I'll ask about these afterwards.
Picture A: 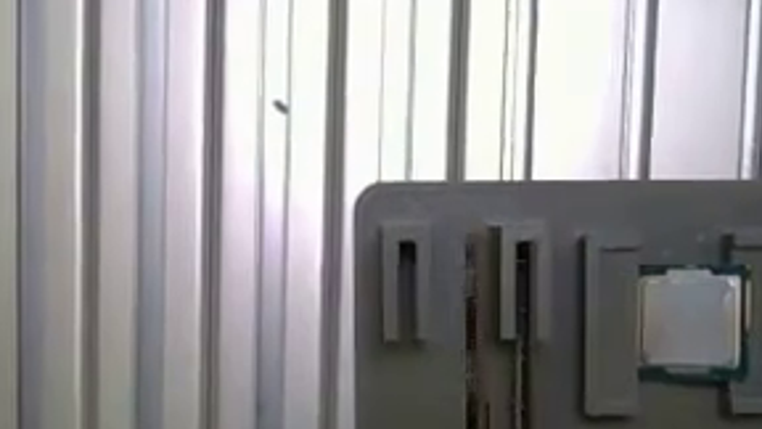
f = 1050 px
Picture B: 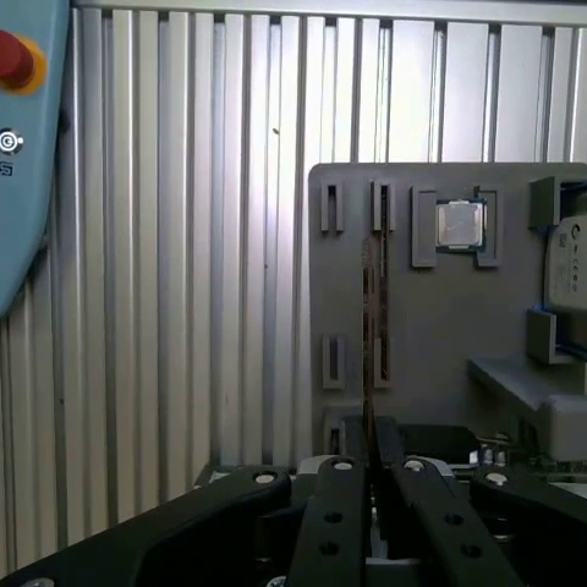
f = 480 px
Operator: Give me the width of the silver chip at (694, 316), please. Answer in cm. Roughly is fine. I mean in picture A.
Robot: 3 centimeters
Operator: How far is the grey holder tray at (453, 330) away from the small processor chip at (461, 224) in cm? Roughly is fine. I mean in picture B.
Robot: 8 centimeters
